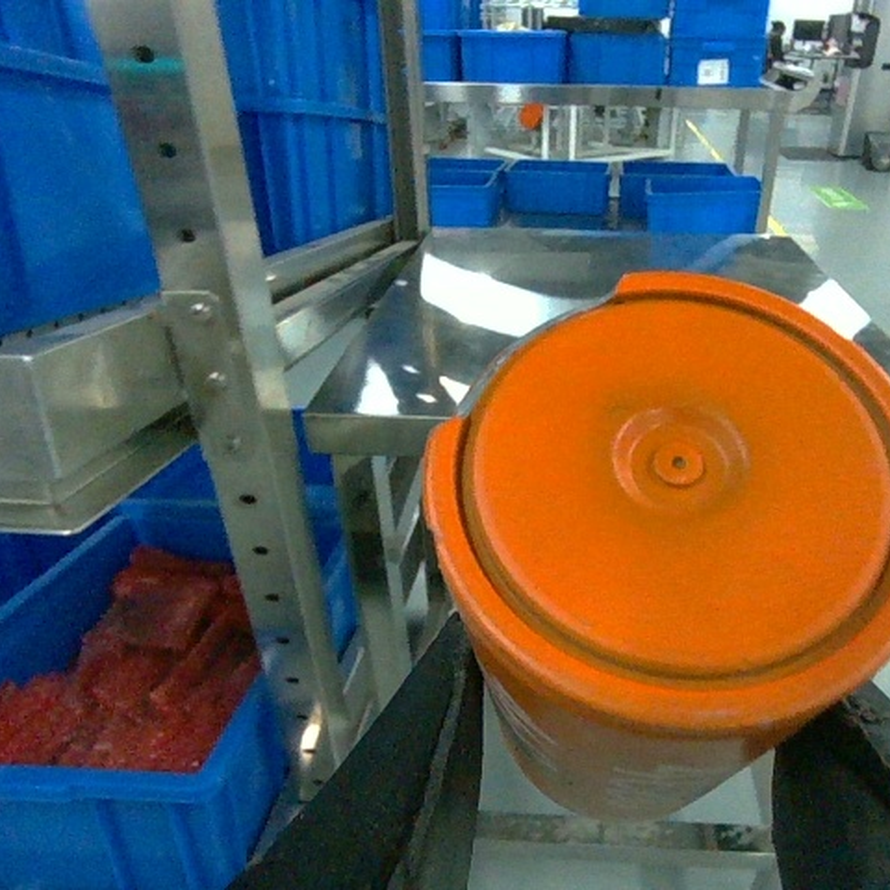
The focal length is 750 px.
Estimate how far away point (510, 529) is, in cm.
6.3
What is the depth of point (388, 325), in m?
0.780
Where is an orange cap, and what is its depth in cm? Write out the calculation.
Location: (686, 505)
Opposite edges: (524, 348), (858, 683)
Size in the image = √((858 - 524)² + (683 - 348)²) = 473 px
Real size ≈ 4.1 cm
Distance = focal length × real size / size in the image = 750 × 4.1 / 473 = 6.5 cm
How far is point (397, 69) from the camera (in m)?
0.971
